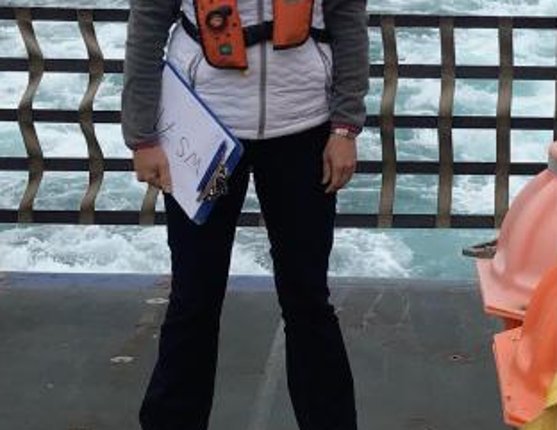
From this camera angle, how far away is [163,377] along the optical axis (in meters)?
3.90

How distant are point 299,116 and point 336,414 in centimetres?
86

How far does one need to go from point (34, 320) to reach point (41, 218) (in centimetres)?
101

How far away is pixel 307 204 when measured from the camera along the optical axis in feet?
12.2

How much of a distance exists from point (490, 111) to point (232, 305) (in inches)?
430

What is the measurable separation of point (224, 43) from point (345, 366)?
0.97 meters

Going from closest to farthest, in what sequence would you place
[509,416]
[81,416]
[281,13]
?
[509,416]
[281,13]
[81,416]

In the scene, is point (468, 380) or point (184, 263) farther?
point (468, 380)

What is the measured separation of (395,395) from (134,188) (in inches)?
344

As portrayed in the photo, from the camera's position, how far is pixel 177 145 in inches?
142

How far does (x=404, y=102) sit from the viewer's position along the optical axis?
51.1 ft

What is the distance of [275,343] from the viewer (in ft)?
17.5

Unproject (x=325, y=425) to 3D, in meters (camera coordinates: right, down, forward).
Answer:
(0.13, 0.57, 3.99)

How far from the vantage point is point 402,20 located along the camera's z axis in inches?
253

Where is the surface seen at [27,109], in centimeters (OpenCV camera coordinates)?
(-113, -47, 641)

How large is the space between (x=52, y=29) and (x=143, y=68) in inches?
616

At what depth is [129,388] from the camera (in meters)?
4.90

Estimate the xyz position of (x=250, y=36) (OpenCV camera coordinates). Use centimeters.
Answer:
(-7, -44, 354)

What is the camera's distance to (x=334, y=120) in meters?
3.66

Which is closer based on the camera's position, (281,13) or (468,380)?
(281,13)

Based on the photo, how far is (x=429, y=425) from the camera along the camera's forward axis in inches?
181

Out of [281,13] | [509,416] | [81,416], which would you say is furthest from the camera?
[81,416]

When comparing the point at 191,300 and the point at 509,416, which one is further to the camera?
the point at 191,300
